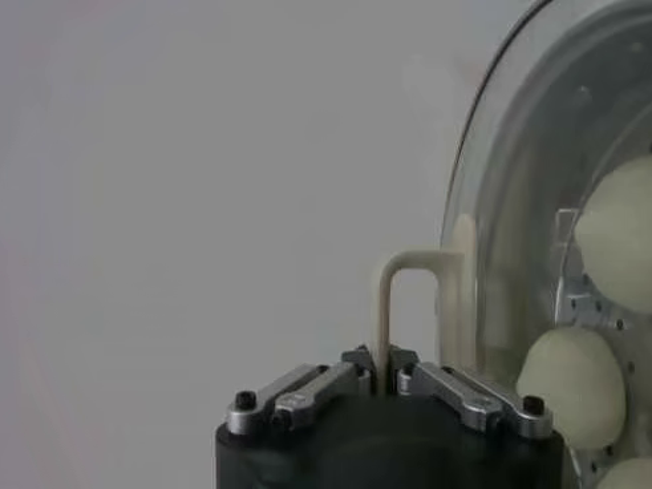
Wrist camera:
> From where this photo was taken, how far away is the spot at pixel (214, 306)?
51.0 centimeters.
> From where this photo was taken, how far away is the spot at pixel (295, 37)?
53.2 centimeters.
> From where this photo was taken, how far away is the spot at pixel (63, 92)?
53.0 centimeters.
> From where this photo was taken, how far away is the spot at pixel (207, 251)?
51.2 centimeters.
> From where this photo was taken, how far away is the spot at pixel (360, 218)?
50.8 centimeters.
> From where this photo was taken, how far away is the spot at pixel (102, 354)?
50.7 centimeters.
